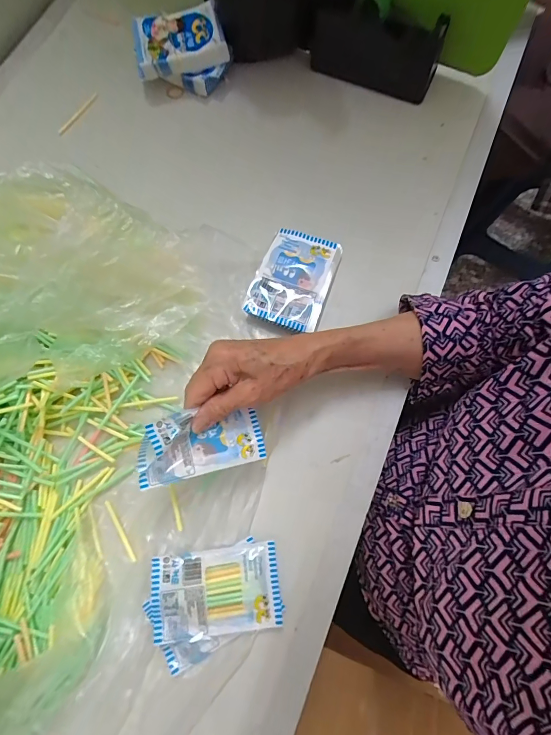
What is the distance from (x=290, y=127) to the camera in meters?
0.513

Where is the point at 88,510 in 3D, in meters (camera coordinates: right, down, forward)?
(-0.171, 0.131, 0.348)

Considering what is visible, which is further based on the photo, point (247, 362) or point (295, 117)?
point (295, 117)

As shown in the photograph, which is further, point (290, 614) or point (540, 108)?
point (540, 108)

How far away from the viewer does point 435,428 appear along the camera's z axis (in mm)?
391

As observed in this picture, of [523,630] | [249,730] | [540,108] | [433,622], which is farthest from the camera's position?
[540,108]

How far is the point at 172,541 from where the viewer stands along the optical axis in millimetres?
332

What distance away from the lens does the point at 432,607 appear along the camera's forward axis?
27.3 centimetres

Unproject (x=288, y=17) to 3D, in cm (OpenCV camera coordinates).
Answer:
(1.5, -42.3, 45.9)

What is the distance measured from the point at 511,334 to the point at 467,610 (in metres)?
0.215

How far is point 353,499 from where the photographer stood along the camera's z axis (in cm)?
34.7

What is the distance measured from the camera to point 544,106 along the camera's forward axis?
63.9 centimetres

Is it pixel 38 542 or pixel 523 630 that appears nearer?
pixel 523 630

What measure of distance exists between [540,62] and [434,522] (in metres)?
0.838

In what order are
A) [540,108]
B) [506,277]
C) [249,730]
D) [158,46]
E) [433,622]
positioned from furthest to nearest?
[506,277], [540,108], [158,46], [249,730], [433,622]

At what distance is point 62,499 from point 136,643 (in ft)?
0.451

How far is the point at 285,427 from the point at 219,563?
13.1cm

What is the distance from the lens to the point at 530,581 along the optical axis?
0.698ft

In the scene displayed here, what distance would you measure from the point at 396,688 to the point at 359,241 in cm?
61.5

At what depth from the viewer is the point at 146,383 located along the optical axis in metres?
0.376

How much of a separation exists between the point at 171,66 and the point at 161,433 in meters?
0.447

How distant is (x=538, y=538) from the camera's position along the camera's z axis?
0.712 feet

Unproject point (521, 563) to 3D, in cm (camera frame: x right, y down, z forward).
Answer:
(14.5, 11.5, 22.3)
